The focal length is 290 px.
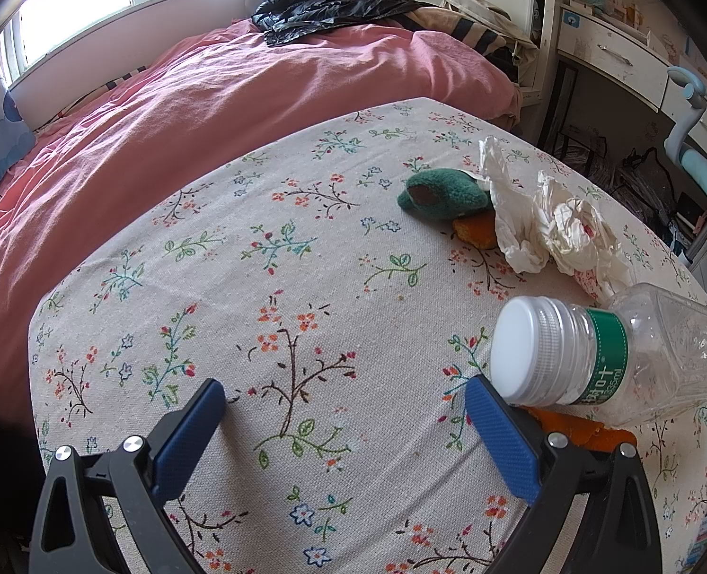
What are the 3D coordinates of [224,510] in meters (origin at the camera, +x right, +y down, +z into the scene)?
(-0.049, 0.085, 0.079)

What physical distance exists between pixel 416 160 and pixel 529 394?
0.196m

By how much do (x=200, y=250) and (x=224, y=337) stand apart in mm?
65

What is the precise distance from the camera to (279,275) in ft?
0.482

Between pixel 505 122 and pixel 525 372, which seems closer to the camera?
pixel 525 372

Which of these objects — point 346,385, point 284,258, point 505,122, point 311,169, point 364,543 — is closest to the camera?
point 364,543

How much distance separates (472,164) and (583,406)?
199 millimetres

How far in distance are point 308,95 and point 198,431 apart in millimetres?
323

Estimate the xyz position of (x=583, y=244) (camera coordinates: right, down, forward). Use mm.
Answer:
(113, -22, 109)

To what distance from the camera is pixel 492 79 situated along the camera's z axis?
1.333 feet

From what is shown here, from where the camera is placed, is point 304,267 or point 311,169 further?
point 311,169

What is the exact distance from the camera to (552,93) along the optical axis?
750 millimetres

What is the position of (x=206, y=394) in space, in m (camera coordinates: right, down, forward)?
(-0.053, 0.038, 0.091)

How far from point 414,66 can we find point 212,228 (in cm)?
40.0

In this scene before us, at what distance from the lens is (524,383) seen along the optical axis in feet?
0.252

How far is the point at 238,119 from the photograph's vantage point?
0.236 metres

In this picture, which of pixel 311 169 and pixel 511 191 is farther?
pixel 311 169

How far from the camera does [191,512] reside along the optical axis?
0.248 feet

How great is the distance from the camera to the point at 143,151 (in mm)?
190

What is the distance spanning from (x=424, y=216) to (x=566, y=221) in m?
0.087

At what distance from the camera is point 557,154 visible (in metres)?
0.948

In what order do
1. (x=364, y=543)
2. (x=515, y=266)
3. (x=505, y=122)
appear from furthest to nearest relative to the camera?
(x=505, y=122) → (x=515, y=266) → (x=364, y=543)

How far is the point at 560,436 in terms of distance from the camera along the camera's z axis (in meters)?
0.061
